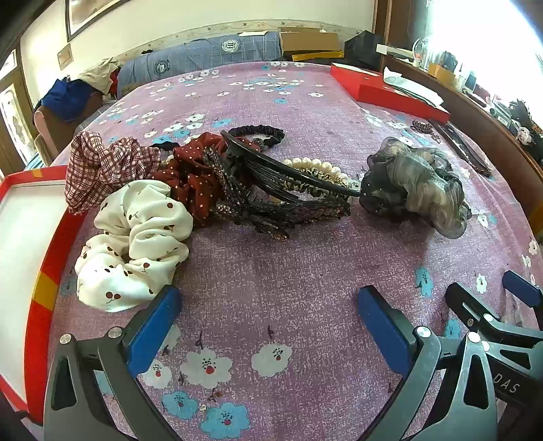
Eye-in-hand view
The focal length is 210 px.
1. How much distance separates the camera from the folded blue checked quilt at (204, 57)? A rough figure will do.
Roughly 110 centimeters.
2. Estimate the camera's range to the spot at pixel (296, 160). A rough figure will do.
Roughly 18 centimeters.
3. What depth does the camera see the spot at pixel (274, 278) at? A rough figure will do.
Roughly 12 centimeters.
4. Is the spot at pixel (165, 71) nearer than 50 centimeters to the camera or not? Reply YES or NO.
NO.
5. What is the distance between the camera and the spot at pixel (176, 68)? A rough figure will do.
Roughly 113 centimeters.
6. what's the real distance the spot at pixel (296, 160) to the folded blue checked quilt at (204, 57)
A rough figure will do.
Roughly 158 centimeters.
